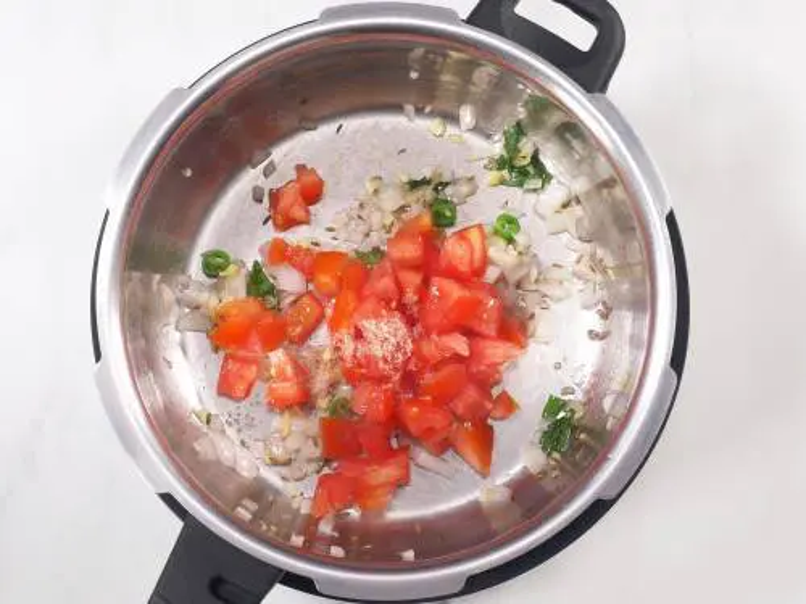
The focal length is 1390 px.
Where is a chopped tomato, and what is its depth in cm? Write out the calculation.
Pixel: (379, 469)
Edges: (339, 471), (408, 467)
Size in pixels = √((408 − 339)² + (471 − 467)²) = 69 px
True size ≈ 3.1 cm
Distance from the camera = focal length × true size ÷ size in pixels = 1390 × 3.1 ÷ 69 = 62.4 cm
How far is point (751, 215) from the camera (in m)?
0.648
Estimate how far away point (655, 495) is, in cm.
63.5
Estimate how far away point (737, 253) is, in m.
0.645
